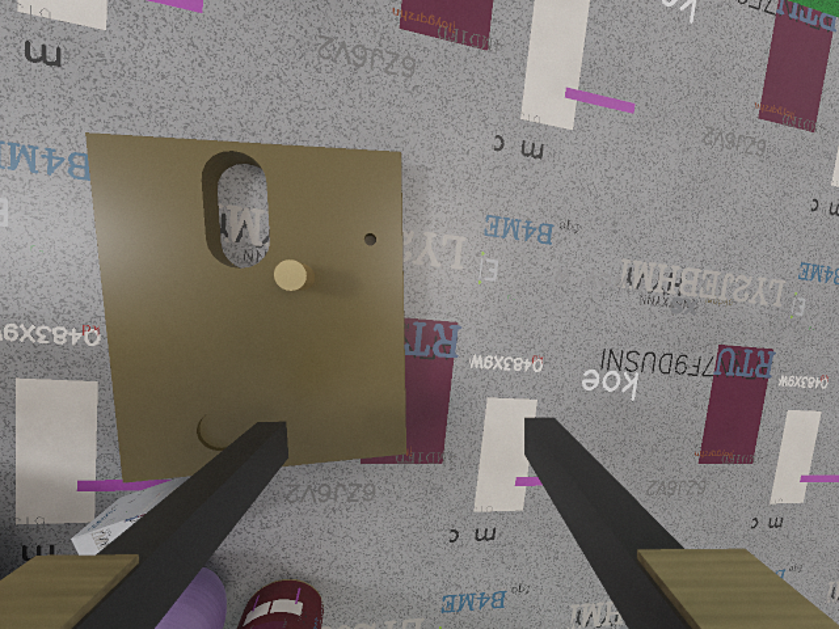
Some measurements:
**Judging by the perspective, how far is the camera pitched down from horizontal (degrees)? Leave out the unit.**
79

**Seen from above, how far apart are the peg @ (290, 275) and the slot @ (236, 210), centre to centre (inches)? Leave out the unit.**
2.0

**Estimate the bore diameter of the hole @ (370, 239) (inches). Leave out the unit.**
0.3

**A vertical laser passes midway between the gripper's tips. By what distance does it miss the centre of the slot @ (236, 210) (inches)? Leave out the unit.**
5.6

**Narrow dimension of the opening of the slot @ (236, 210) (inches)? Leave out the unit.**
1.3

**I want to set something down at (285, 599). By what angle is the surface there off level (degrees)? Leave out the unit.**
90

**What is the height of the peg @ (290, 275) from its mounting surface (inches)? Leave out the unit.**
1.0

